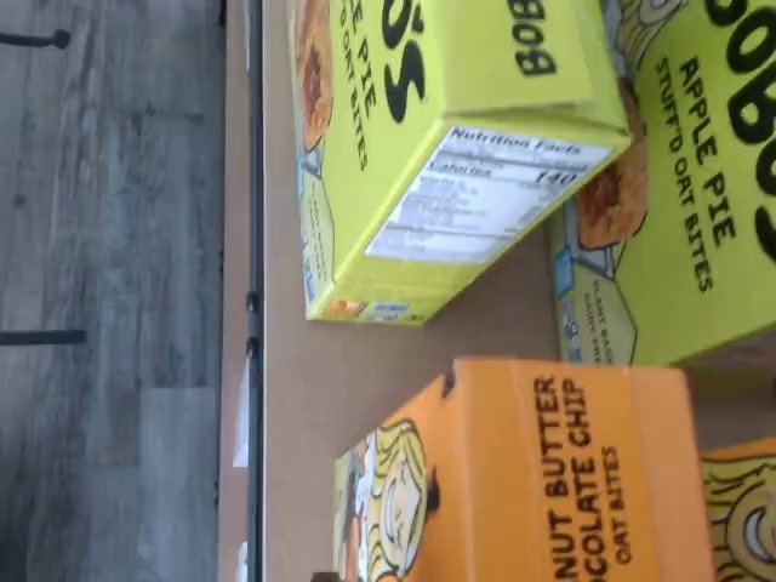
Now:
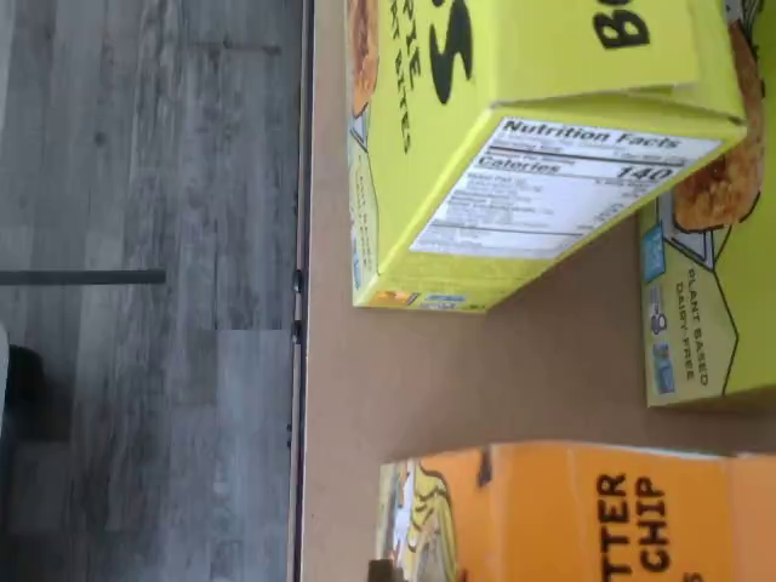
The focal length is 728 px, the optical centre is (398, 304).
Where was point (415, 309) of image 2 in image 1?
[362, 322]
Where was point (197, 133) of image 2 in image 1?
[120, 195]
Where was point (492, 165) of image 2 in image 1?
[440, 169]
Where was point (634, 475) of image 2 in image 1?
[561, 378]
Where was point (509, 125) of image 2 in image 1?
[455, 132]
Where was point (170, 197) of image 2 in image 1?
[92, 256]
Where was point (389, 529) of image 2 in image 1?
[350, 502]
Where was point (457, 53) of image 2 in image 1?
[411, 83]
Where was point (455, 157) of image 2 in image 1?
[411, 162]
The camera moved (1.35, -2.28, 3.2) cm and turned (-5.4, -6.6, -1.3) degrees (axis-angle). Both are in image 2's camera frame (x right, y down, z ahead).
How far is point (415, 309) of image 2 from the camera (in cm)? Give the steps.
In image 1: (362, 322)
Lens distortion: small
Corrected for the turn = (362, 322) rotated by (5.4, 6.6, 1.3) degrees = (446, 253)
Parallax in y = 253 - 309 = -56 px
Pixels from centre = 253 - 304 = -51 px
Depth = (focal length × move down - pixels from centre × move ahead) / parallax = (728 × (-2.28) - (-51) × 3.2) / (-56) = (-1659.84 - (-163.2)) / (-56) = -1496.64 / (-56) = 26.7 cm
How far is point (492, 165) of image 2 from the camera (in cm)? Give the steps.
In image 1: (440, 169)
Lens distortion: small
Corrected for the turn = (440, 169) rotated by (5.4, 6.6, 1.3) degrees = (531, 96)
Parallax in y = 96 - 165 = -69 px
Pixels from centre = 96 - 304 = -208 px
Depth = (focal length × move down - pixels from centre × move ahead) / parallax = (728 × (-2.28) - (-208) × 3.2) / (-69) = (-1659.84 - (-665.6)) / (-69) = -994.24 / (-69) = 14.4 cm
